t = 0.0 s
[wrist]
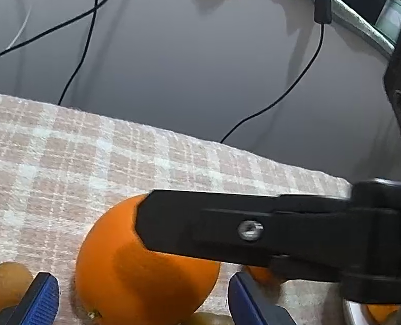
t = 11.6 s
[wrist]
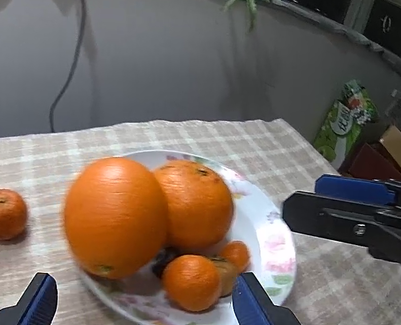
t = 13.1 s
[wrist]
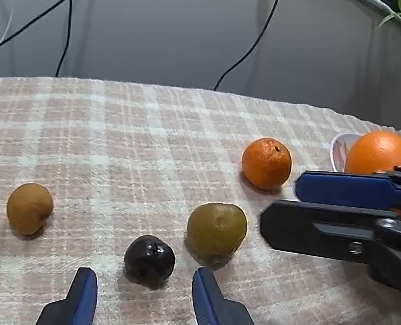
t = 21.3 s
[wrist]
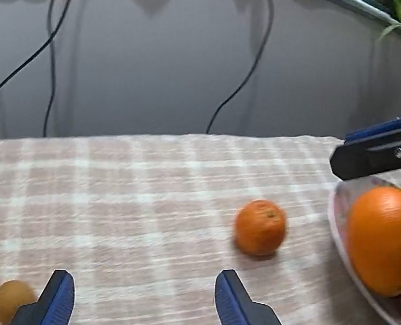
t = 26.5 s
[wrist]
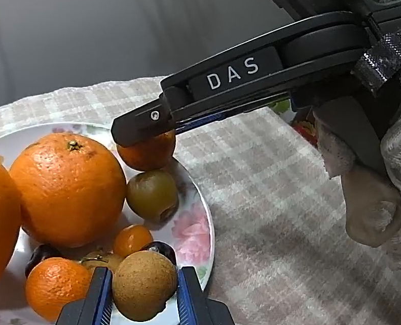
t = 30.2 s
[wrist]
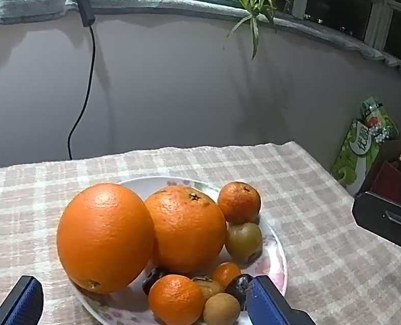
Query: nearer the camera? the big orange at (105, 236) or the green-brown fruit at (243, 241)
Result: the big orange
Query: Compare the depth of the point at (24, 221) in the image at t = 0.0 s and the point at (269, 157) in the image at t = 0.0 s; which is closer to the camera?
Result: the point at (24, 221) in the image at t = 0.0 s
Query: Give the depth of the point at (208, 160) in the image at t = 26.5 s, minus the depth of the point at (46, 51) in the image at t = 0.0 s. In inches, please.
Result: -2.4 inches
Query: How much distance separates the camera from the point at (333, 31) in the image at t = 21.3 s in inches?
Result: 18.0 inches
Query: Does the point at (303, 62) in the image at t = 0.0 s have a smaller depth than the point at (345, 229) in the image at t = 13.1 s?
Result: no
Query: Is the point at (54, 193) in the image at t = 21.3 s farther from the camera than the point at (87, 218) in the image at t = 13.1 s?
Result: yes
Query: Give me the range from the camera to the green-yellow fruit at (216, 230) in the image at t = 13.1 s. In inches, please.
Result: 6.3 inches
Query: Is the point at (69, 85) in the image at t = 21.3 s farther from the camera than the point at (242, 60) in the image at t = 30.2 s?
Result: no
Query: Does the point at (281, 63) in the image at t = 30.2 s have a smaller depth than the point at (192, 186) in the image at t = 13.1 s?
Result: no
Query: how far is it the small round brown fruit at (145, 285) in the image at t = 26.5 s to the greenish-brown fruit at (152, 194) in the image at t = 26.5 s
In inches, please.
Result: 3.3 inches
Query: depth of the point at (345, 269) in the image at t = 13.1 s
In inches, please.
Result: 7.9 inches
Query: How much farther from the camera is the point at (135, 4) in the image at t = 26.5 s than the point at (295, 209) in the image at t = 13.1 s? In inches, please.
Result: 13.7 inches
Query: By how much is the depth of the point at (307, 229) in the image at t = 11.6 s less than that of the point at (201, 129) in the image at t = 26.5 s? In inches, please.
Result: 7.6 inches
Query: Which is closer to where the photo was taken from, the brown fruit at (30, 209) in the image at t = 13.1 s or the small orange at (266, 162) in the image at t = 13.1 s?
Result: the brown fruit
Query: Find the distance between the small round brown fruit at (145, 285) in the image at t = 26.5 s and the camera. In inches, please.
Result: 4.0 inches
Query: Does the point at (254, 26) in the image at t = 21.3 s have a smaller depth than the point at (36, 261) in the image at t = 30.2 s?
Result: no
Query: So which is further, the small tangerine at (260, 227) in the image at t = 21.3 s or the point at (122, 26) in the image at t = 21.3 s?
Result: the point at (122, 26) in the image at t = 21.3 s
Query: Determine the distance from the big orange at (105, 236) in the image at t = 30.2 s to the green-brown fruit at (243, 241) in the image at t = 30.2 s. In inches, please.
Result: 4.6 inches
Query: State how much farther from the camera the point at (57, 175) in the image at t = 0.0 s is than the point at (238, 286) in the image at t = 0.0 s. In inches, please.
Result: 3.2 inches
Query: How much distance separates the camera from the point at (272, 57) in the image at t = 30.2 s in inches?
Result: 23.0 inches
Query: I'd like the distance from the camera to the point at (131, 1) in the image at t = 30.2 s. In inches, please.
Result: 16.4 inches
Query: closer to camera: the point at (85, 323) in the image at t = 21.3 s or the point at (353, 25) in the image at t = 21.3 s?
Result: the point at (85, 323) in the image at t = 21.3 s
